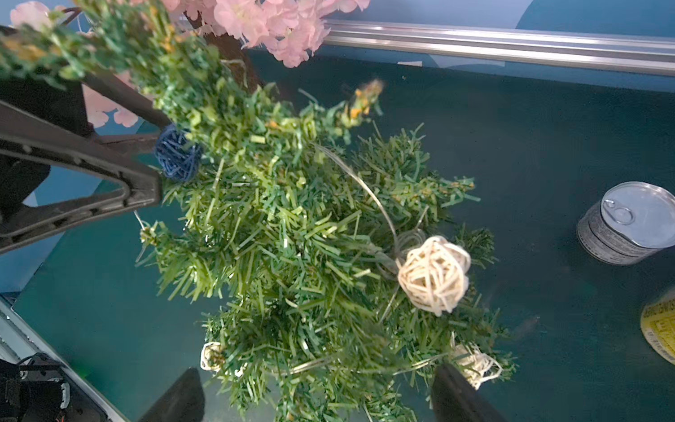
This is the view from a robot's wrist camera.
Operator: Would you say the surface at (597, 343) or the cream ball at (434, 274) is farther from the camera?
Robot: the surface at (597, 343)
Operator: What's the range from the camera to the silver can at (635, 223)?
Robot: 0.371 metres
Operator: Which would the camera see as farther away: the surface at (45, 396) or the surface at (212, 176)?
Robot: the surface at (45, 396)
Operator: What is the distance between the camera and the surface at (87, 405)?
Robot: 0.426 metres
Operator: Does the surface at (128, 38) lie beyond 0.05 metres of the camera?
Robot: yes
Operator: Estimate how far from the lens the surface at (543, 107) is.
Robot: 0.524 metres
